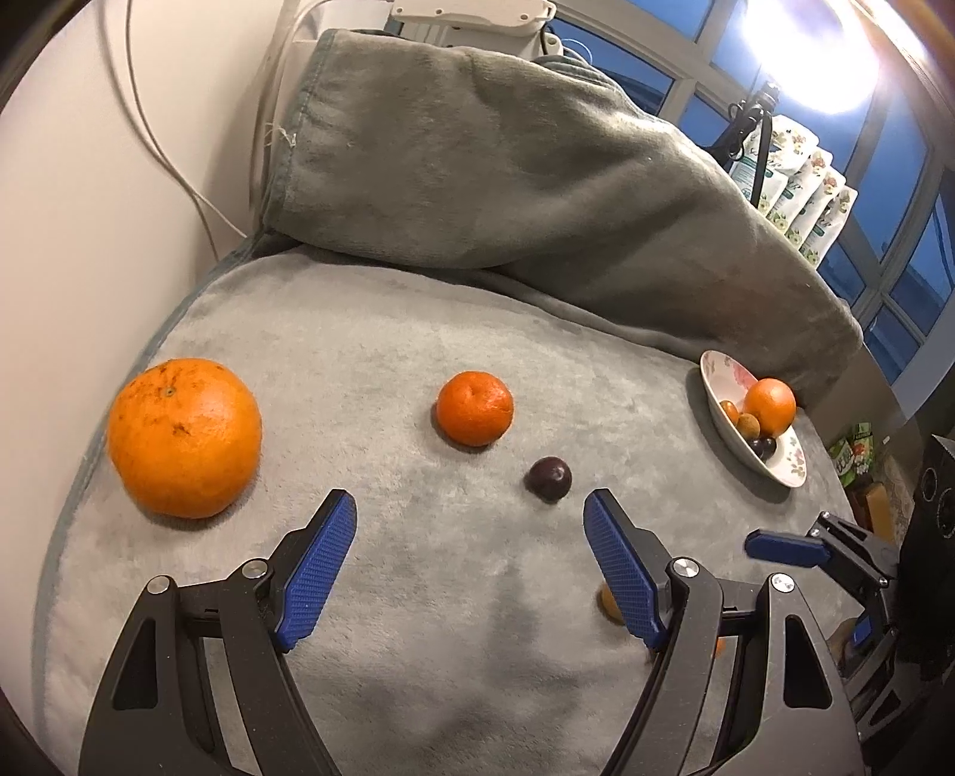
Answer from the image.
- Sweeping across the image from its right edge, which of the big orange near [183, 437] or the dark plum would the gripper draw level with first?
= the dark plum
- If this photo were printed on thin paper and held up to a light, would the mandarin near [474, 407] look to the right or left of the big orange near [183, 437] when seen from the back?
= left
